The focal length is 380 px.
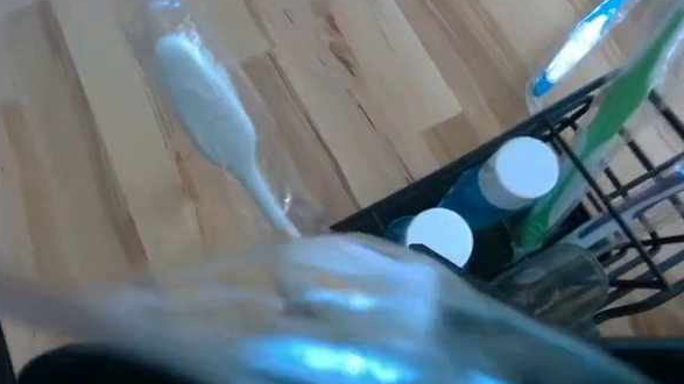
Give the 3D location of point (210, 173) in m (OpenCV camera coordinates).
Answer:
(-0.084, -0.012, 0.243)

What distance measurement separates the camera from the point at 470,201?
146 mm

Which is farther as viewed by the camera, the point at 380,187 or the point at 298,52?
the point at 298,52

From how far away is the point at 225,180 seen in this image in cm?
24.1

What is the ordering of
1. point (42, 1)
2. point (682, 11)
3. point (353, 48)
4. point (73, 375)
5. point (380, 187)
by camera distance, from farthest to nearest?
point (42, 1) > point (353, 48) > point (380, 187) > point (682, 11) > point (73, 375)

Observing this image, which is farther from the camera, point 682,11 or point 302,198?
point 302,198

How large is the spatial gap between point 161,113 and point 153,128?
0.012 m

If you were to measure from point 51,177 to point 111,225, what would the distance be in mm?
55

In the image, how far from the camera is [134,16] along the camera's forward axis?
0.273 metres

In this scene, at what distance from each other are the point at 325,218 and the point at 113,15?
0.216 metres

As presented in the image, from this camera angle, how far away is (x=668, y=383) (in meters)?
0.035

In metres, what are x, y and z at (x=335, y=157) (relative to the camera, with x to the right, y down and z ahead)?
(-0.004, -0.022, 0.239)

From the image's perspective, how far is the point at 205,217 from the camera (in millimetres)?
237

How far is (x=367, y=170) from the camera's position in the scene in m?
0.235

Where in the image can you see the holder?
[628,257]

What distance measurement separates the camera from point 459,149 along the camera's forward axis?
23.3 centimetres

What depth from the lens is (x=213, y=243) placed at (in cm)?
23.2

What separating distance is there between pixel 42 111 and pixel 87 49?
5.3 cm
